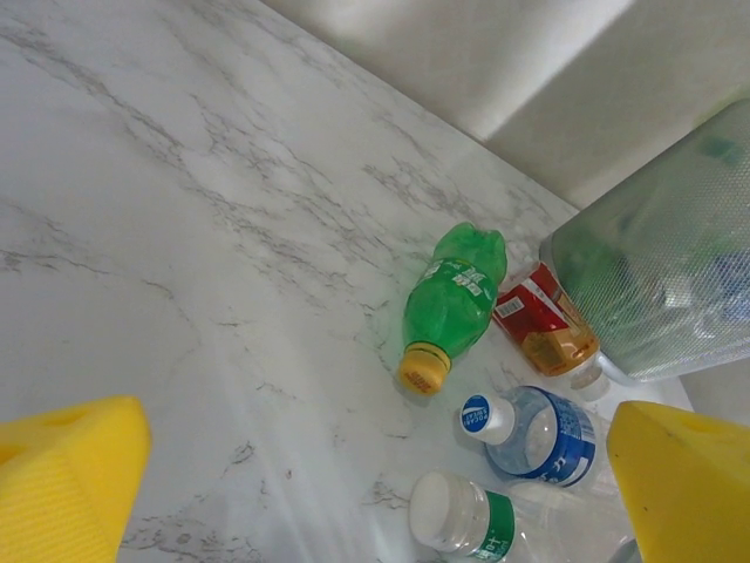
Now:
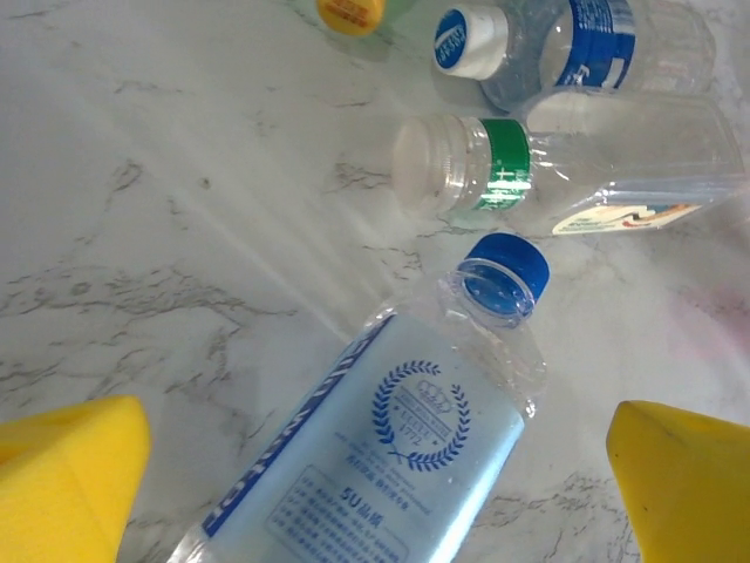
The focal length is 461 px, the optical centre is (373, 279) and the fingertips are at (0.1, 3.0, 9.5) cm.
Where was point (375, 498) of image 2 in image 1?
out of view
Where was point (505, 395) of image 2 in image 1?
out of view
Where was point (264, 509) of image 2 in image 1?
out of view
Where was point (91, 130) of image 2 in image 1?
[234, 413]
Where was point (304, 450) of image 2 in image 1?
out of view
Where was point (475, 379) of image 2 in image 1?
out of view
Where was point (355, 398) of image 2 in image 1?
out of view
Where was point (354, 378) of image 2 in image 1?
out of view
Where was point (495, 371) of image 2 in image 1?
out of view
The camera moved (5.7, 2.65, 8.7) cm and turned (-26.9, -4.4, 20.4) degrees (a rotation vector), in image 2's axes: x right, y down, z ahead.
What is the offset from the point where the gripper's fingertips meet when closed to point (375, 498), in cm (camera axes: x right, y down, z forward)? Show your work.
In image 1: out of view, so can't triangulate
Depth ≈ 11.1 cm
Right of the camera = (x - centre x) · depth / focal length = (375 - 373) · 11.1 / 461 = 0.0 cm
Down from the camera = (y - centre y) · depth / focal length = (498 - 279) · 11.1 / 461 = 5.3 cm
Offset = (right, down, depth) - fingertips = (0.0, 5.3, 11.1) - (0.1, 3.0, 9.5) = (-0.1, 2.3, 1.6) cm
Between the fingers? no
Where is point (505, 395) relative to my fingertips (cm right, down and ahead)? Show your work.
In image 1: out of view, so can't triangulate
Depth ≈ 13.4 cm
Right of the camera = (x - centre x) · depth / focal length = (505 - 373) · 13.4 / 461 = 3.8 cm
Down from the camera = (y - centre y) · depth / focal length = (395 - 279) · 13.4 / 461 = 3.4 cm
Offset = (right, down, depth) - fingertips = (3.8, 3.4, 13.4) - (0.1, 3.0, 9.5) = (3.7, 0.4, 3.9) cm
Between the fingers? no
